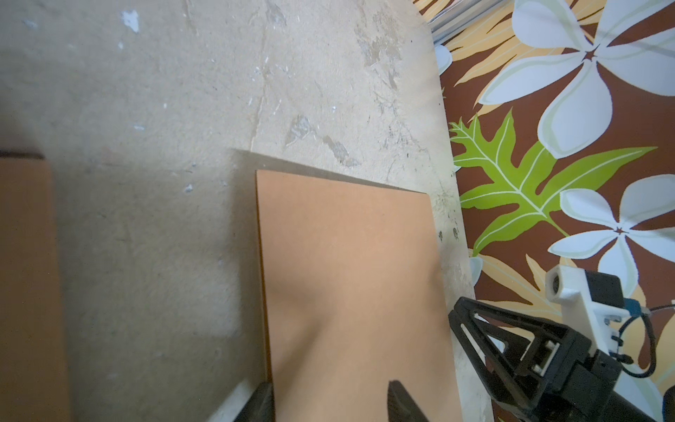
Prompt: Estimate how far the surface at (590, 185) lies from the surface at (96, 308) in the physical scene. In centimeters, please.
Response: approx. 50.3cm

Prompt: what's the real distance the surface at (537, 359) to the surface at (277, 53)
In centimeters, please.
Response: approx. 28.4cm

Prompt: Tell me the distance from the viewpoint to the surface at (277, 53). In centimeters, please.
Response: approx. 14.7cm

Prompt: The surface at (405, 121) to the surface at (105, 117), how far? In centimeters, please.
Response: approx. 26.1cm

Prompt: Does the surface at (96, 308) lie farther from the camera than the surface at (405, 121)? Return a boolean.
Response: false

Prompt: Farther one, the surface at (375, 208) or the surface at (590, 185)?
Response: the surface at (590, 185)

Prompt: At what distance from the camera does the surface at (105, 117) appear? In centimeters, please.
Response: approx. 8.5cm

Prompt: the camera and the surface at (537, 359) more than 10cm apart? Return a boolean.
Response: true

